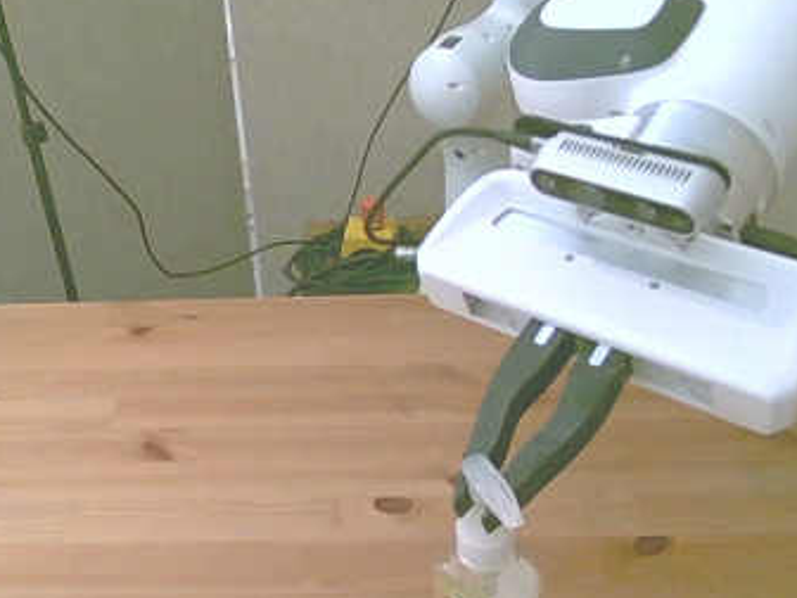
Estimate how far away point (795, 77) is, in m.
0.457
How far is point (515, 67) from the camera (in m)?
0.517
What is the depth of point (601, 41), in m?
0.475
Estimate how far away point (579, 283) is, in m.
0.447
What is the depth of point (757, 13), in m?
0.468
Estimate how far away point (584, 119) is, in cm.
51.8
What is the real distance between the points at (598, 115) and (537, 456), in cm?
21.1
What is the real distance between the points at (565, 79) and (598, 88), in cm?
1.8
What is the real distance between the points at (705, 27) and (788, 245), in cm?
12.4
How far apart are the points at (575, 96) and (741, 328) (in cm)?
16.9
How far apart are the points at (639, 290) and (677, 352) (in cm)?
3.8
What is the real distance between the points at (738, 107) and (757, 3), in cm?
6.8
